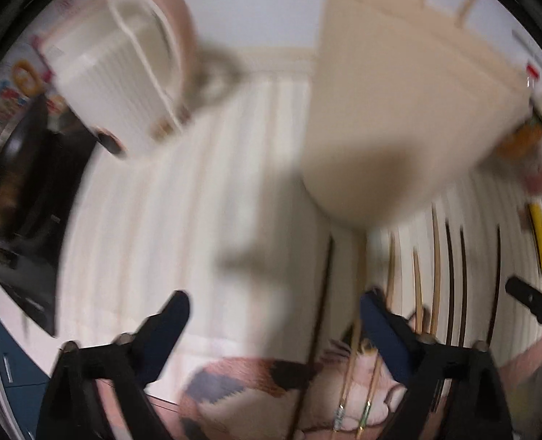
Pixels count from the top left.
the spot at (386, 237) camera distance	23.3 centimetres
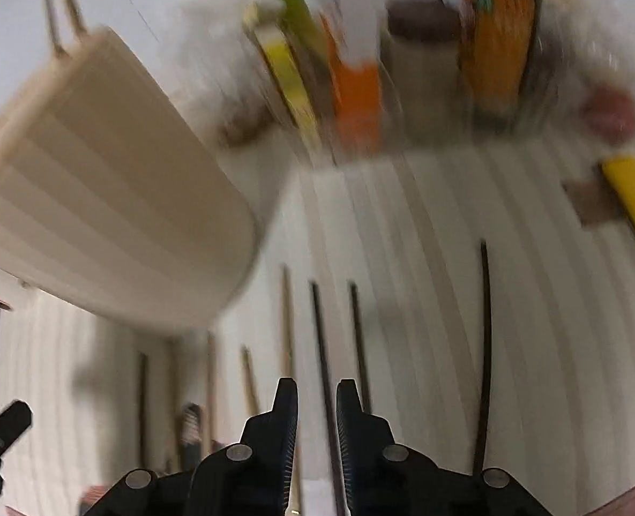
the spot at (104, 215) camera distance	12.9 centimetres
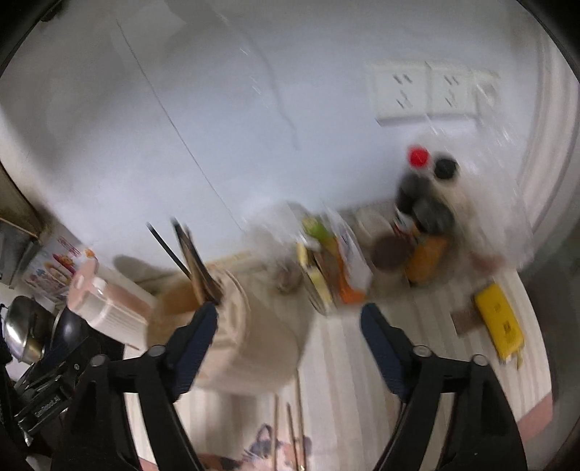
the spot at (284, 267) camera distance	42.5 centimetres
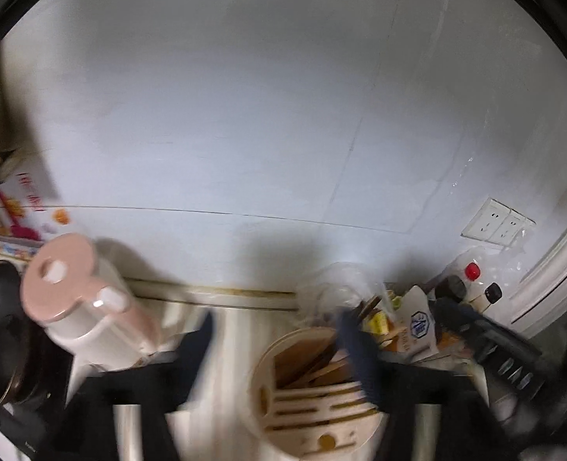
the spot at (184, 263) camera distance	36.5 centimetres
